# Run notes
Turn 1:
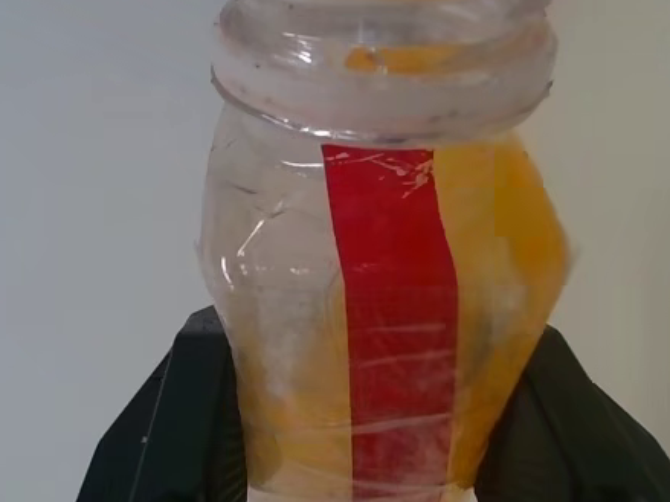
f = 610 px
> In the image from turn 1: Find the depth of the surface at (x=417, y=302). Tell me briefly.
The surface at (x=417, y=302) is at a depth of 66 mm.
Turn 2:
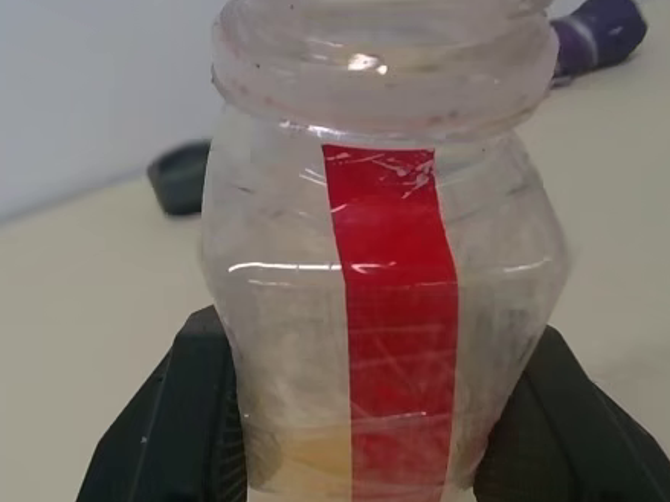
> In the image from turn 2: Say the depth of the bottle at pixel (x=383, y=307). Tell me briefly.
In camera coordinates, the bottle at pixel (x=383, y=307) has a depth of 63 mm.
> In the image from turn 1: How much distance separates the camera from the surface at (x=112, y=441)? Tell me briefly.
The depth of the surface at (x=112, y=441) is 62 mm.
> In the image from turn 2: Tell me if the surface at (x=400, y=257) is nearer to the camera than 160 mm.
yep
